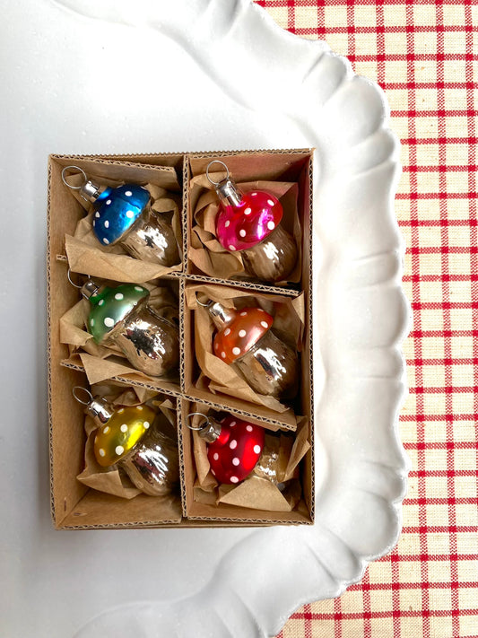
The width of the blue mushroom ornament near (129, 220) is 29 millimeters.
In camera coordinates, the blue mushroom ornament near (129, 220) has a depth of 348 millimeters.
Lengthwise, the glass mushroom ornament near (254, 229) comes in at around 60 millimeters.
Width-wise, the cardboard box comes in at 114 millimeters.
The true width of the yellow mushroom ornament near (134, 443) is 35 millimeters.
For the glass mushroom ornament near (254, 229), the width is 30 millimeters.
